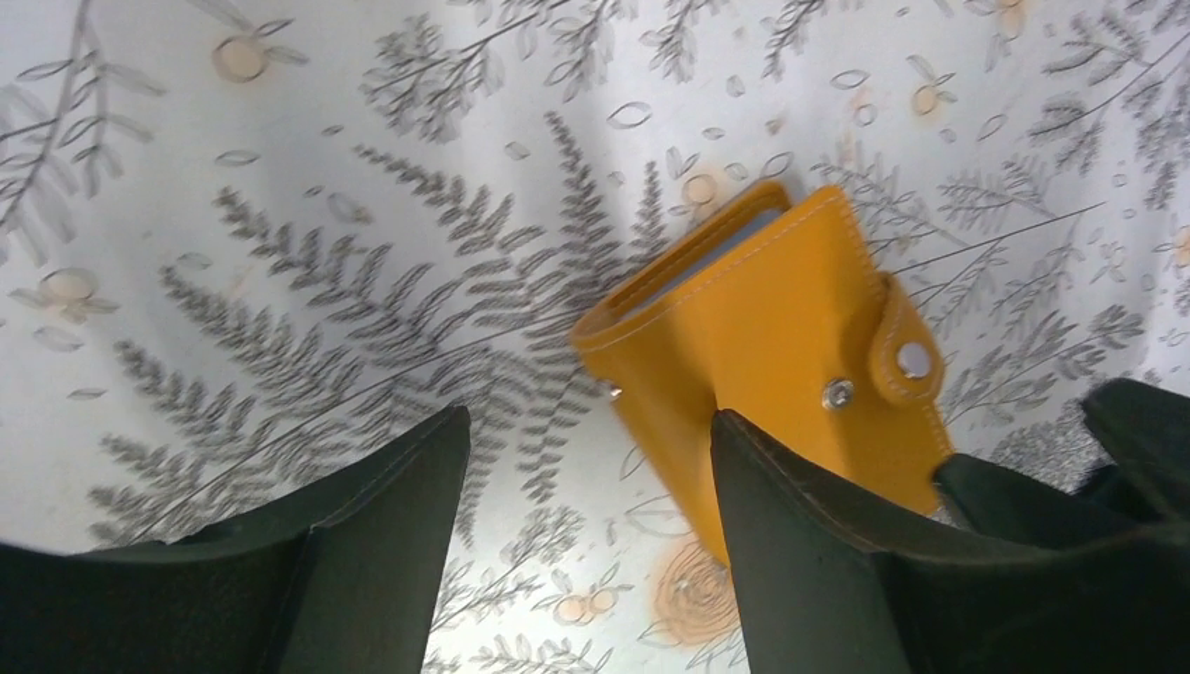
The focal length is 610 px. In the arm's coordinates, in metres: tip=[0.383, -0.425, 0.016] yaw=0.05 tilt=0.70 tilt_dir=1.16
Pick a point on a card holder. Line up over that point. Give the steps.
Card holder: pixel (762, 326)
Spot straight below the gripper: (572, 402)
Offset right in the image ≈ 0.043 m
Offset up in the image ≈ 0.022 m
Image right, in the arm's axes = (cos(yaw), sin(yaw)) = (cos(0.05), sin(0.05)) = (0.999, 0.050)
Image up, in the arm's axes = (-sin(yaw), cos(yaw)) = (-0.050, 0.999)
Move = offset right · image right + offset up · image up = 0.043 · (0.999, 0.050) + 0.022 · (-0.050, 0.999) = (0.042, 0.024) m
Goal = tip + move = (0.383, -0.425) + (0.042, 0.024) = (0.425, -0.401) m
Length of the move = √(0.042² + 0.024²) = 0.048 m
Lined up before moving (within 0.02 m)? 0.048 ≥ 0.02, so no
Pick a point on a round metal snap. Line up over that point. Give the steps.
Round metal snap: pixel (915, 364)
Spot straight below the gripper: (572, 402)
Offset right in the image ≈ 0.090 m
Offset up in the image ≈ 0.010 m
Image right, in the arm's axes = (cos(yaw), sin(yaw)) = (cos(0.05), sin(0.05)) = (0.999, 0.050)
Image up, in the arm's axes = (-sin(yaw), cos(yaw)) = (-0.050, 0.999)
Move = offset right · image right + offset up · image up = 0.090 · (0.999, 0.050) + 0.010 · (-0.050, 0.999) = (0.089, 0.014) m
Goal = tip + move = (0.383, -0.425) + (0.089, 0.014) = (0.472, -0.411) m
Length of the move = √(0.089² + 0.014²) = 0.090 m
Lined up before moving (within 0.02 m)? 0.090 ≥ 0.02, so no
